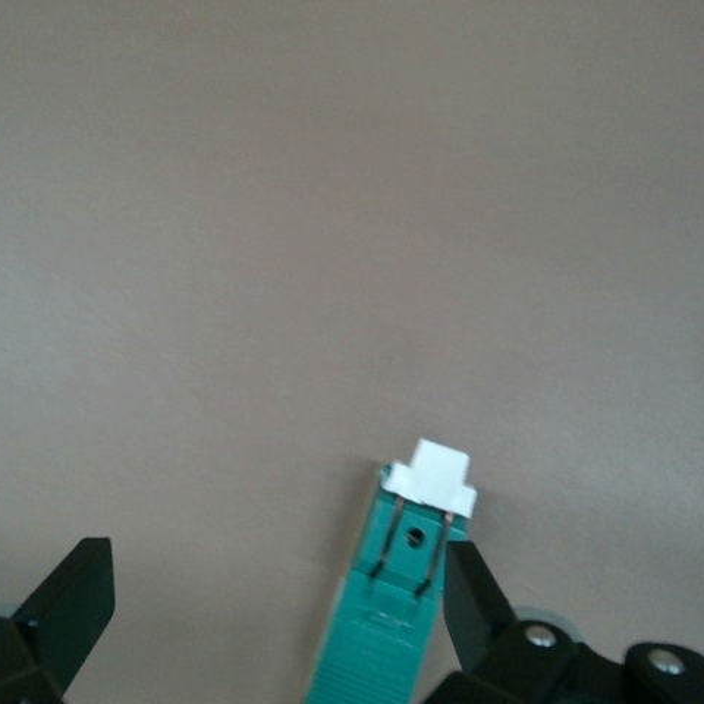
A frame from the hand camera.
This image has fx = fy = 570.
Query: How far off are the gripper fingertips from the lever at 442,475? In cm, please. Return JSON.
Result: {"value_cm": 10.7}
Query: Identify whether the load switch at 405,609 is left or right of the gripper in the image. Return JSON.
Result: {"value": "right"}
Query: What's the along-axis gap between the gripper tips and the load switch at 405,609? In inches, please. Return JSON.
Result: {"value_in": 3.3}
